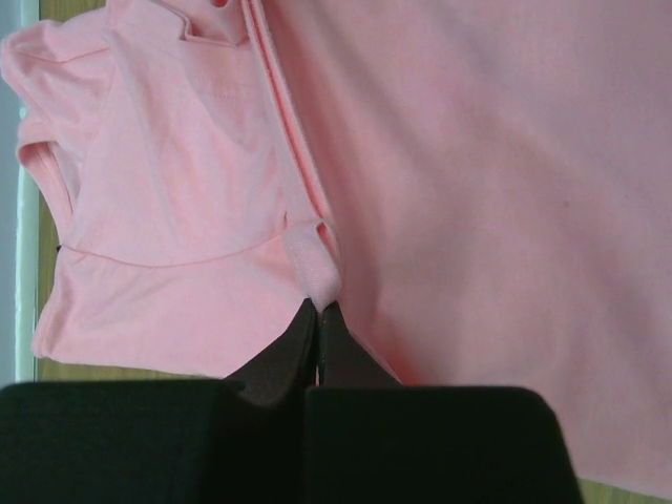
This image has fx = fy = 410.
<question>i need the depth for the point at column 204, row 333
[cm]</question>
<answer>25.7 cm</answer>
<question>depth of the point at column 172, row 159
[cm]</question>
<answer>24.6 cm</answer>
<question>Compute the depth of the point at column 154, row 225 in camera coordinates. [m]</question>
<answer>0.258 m</answer>
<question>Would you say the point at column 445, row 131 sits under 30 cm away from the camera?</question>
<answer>yes</answer>
